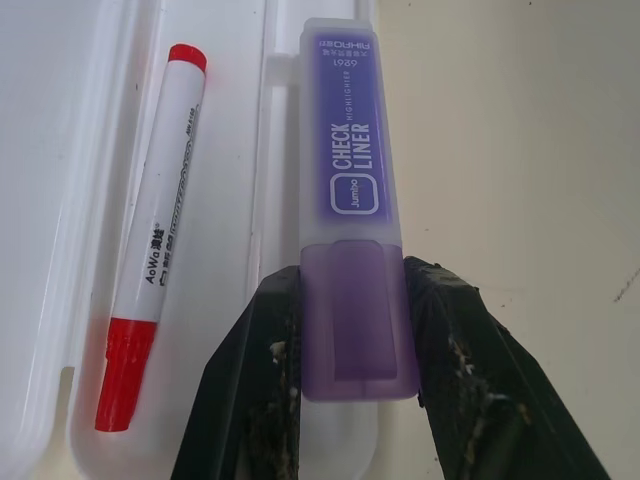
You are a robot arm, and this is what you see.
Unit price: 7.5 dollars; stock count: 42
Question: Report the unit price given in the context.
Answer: The unit price is 7.5 dollars.

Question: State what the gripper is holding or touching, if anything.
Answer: A purple highlighter

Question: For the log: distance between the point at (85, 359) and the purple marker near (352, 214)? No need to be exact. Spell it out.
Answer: four inches

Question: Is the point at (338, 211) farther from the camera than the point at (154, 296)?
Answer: no

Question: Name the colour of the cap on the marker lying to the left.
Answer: Red

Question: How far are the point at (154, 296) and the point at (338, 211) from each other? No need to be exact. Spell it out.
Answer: three inches

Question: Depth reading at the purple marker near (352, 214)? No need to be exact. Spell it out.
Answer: four inches

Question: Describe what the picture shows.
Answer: A dark gripper is around a purple highlighter above a white plastic container, with a red and white marker lying in the container to the left.

